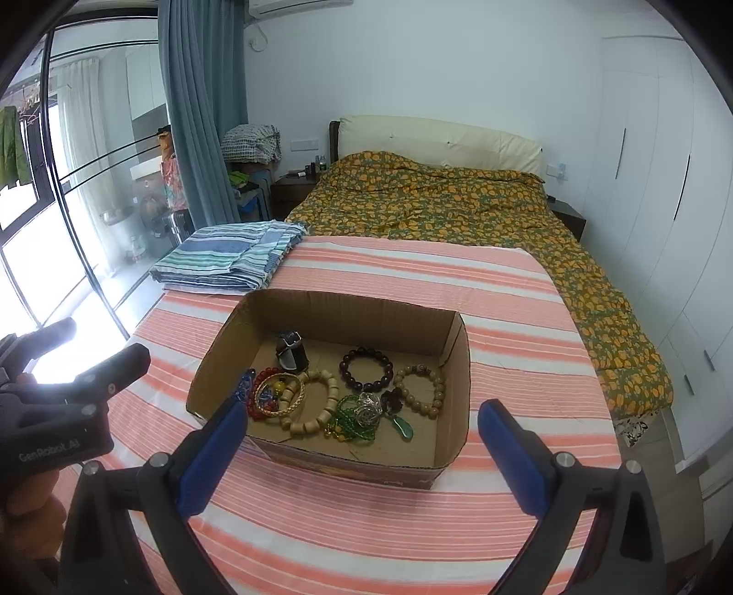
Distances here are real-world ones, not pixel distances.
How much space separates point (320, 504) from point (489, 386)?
262 mm

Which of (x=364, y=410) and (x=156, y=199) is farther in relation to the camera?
(x=156, y=199)

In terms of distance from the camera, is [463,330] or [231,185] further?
[231,185]

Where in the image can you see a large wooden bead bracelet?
(316, 407)

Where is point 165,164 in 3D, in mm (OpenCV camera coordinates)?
(-1254, -961, 1271)

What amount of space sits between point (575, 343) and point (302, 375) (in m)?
0.46

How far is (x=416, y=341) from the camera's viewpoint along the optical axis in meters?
0.37

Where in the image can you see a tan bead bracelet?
(422, 384)

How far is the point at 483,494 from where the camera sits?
246 mm

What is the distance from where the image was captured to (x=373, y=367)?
38.0 cm

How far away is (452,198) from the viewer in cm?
167.7

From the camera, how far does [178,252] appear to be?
0.56m

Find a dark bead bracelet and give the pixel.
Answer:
(366,368)

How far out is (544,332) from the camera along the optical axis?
42.3 centimetres

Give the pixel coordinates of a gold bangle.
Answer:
(279, 393)

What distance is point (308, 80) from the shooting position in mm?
1633

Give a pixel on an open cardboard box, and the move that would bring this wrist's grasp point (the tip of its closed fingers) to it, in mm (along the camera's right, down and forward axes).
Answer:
(458,361), offset (110, 16, 182)

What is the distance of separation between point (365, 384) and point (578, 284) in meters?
1.17

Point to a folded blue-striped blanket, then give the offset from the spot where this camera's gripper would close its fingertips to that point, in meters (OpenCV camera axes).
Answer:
(228, 261), offset (-0.272, -0.148, 0.390)

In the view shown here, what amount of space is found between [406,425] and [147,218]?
8.936 feet

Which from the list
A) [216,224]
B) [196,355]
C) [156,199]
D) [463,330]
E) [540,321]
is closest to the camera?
[463,330]

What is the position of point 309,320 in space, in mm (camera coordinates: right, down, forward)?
(-73, 6, 382)

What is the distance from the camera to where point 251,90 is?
1704 millimetres
